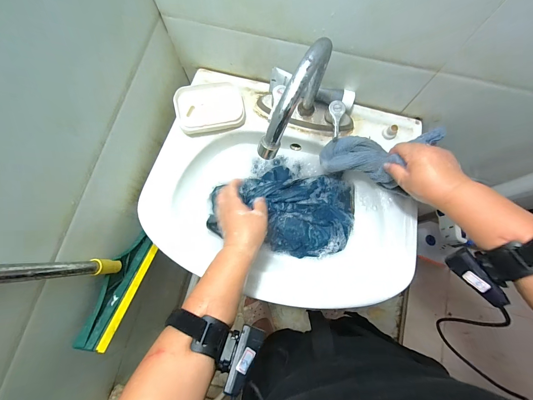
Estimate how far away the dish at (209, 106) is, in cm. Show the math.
Endpoints: (174, 108), (244, 108)
True span ≈ 13.0 cm
Apparent span = 244 − 174 = 70 px
Focal length ≈ 260 px
Distance = focal length × true span / apparent span = 260 × 13.0 / 70 = 48.3 cm
